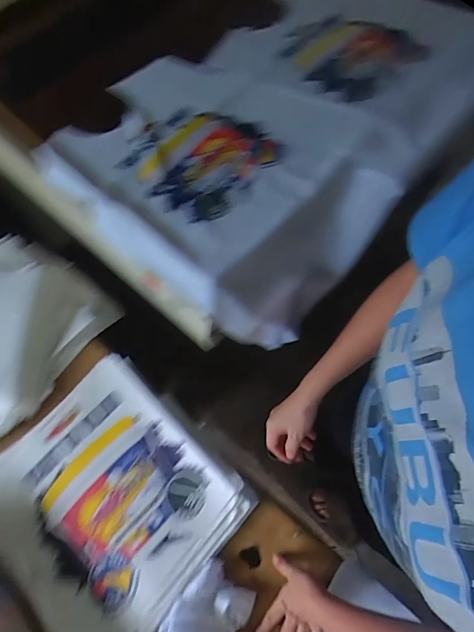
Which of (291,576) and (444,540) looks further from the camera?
(291,576)

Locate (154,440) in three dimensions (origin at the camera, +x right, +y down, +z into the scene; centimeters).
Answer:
(-15.3, 23.0, 70.9)

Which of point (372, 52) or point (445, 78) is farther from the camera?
point (372, 52)

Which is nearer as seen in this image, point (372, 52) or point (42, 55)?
point (372, 52)

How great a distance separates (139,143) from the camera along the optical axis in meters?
0.830

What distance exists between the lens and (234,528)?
2.075ft

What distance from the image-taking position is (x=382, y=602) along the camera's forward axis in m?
0.557

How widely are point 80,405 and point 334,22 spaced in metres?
1.075

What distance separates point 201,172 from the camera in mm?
767

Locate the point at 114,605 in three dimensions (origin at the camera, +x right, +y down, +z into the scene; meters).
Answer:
(-0.195, 0.459, 0.606)

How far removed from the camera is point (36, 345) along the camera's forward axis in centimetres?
86.2

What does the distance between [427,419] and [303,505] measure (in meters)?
1.102

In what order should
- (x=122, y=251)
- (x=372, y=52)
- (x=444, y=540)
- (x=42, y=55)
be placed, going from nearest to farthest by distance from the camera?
(x=444, y=540), (x=122, y=251), (x=372, y=52), (x=42, y=55)

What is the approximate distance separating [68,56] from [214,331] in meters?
1.022

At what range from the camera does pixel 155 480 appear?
0.678m

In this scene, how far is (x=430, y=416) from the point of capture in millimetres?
276

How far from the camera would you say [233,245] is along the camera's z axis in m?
0.668

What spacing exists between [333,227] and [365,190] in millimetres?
100

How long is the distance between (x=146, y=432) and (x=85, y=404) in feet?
0.464

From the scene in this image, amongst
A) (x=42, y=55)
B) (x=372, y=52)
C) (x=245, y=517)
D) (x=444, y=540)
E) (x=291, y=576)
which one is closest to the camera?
(x=444, y=540)

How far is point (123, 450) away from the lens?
0.709 meters

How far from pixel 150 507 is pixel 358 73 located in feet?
3.221

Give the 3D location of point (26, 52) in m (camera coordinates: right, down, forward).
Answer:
(-0.626, -0.782, 1.134)
